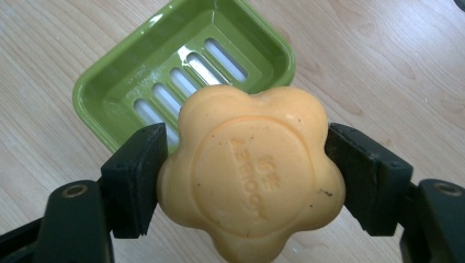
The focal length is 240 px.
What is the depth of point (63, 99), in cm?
17.9
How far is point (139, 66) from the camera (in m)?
0.17
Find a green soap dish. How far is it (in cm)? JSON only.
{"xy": [205, 44], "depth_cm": 18.0}
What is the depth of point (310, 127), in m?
0.07
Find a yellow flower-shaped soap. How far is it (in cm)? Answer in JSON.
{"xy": [250, 187], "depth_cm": 6.5}
